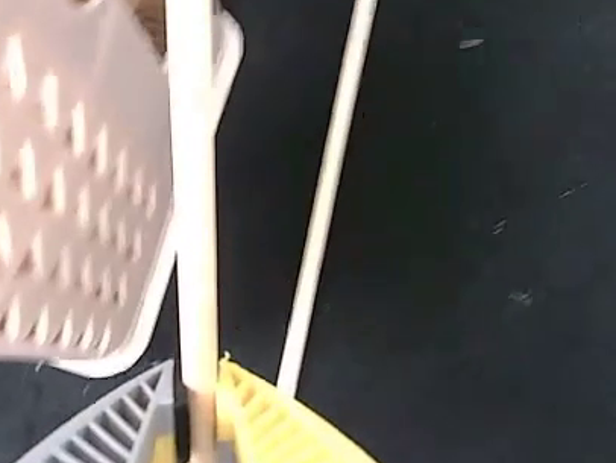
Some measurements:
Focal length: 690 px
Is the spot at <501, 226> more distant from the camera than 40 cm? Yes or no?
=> No
